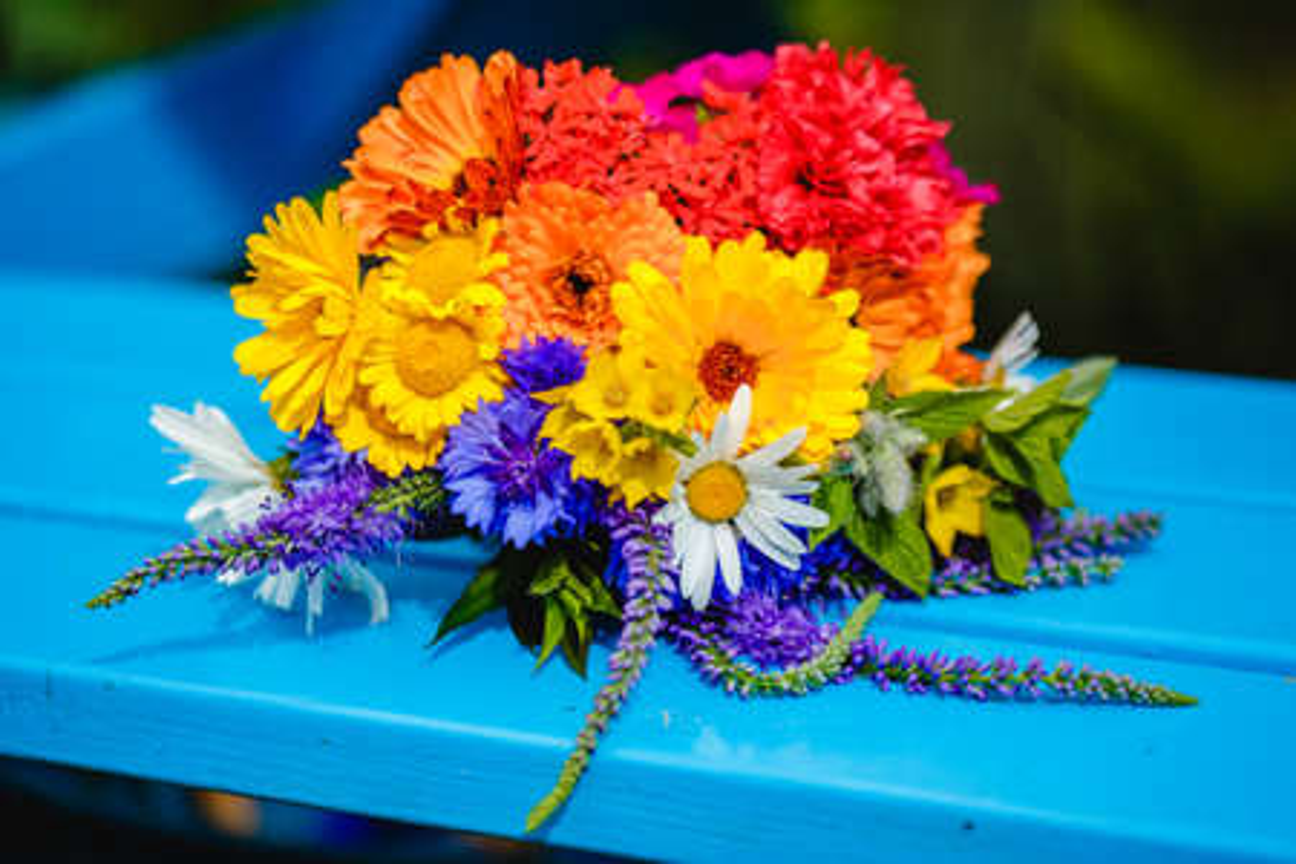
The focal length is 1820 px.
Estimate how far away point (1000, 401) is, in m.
0.435
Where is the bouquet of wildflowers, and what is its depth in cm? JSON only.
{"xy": [655, 384], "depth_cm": 38.3}
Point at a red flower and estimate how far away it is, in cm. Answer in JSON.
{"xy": [851, 159], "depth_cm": 41.3}
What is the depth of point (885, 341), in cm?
43.9
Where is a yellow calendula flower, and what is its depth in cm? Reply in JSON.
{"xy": [753, 338], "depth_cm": 40.1}
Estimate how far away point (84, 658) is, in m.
0.422
